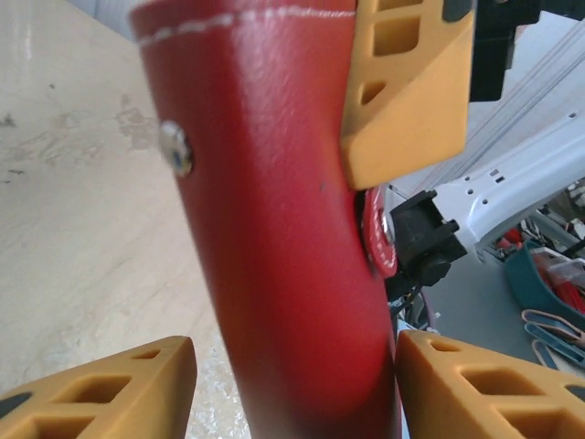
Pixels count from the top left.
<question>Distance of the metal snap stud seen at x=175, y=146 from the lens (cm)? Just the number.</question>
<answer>5.7</answer>
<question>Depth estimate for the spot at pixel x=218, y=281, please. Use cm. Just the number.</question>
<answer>6.8</answer>
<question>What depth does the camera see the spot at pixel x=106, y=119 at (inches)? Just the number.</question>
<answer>18.2</answer>
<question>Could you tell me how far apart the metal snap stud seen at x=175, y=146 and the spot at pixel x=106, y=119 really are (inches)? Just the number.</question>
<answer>18.7</answer>
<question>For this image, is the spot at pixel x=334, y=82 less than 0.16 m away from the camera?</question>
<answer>yes</answer>
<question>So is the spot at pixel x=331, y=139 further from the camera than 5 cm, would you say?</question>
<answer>yes</answer>
